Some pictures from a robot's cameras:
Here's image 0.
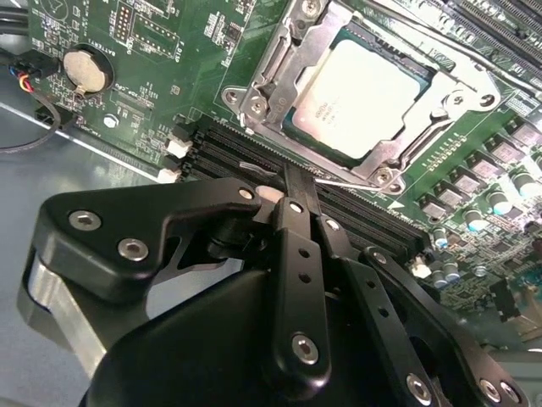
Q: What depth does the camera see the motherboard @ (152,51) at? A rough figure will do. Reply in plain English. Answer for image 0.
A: The distance between the lens and the motherboard @ (152,51) is 0.15 m.
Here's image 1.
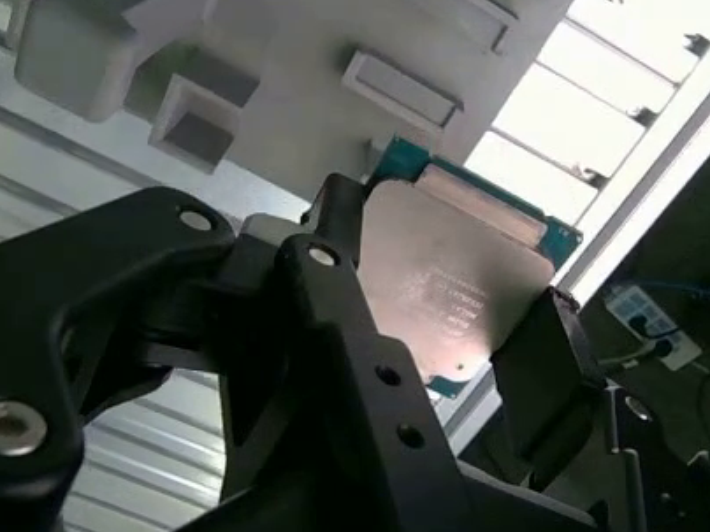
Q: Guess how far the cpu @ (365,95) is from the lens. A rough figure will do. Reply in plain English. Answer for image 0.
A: The depth of the cpu @ (365,95) is 0.14 m.
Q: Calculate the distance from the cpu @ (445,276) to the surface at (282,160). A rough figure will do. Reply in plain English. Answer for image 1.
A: Between the cpu @ (445,276) and the surface at (282,160), the distance is 0.24 m.
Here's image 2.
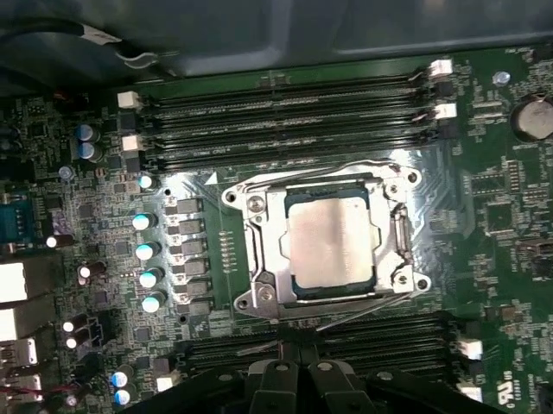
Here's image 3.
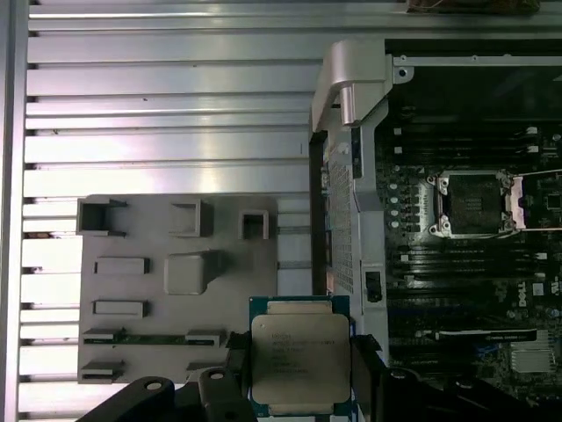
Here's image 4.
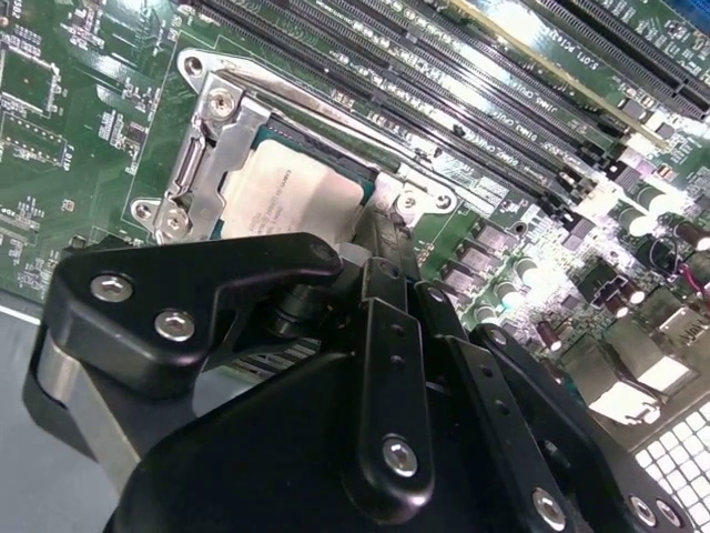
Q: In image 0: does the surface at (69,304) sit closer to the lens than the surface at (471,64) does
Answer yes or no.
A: yes
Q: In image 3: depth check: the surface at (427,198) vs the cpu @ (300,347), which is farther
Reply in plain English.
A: Looking at the surface at (427,198) and the cpu @ (300,347), the one further back is the surface at (427,198).
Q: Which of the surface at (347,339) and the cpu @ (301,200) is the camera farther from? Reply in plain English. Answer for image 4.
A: When the surface at (347,339) and the cpu @ (301,200) are compared by camera distance, the farther is the cpu @ (301,200).
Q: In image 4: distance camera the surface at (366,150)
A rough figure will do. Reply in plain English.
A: Judging by eye, the surface at (366,150) is 0.15 m from the camera.
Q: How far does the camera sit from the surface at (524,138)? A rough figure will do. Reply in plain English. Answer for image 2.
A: The distance between the lens and the surface at (524,138) is 0.18 m.
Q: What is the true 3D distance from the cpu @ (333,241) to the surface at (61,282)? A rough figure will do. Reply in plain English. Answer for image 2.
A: A string stretched from the cpu @ (333,241) to the surface at (61,282) would measure 0.14 m.
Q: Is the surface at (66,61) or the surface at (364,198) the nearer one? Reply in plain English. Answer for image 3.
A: Between the surface at (66,61) and the surface at (364,198), the lens is nearest to the surface at (364,198).
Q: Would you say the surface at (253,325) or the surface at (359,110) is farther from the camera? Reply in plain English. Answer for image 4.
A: Between the surface at (359,110) and the surface at (253,325), the one that lies farther from the camera is the surface at (359,110).
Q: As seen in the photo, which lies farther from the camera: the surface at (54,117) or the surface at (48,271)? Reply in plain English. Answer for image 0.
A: Between the surface at (54,117) and the surface at (48,271), the object deeper in the scene is the surface at (54,117).
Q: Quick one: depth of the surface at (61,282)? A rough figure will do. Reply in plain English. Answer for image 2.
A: From the lens, the surface at (61,282) is about 0.18 m away.
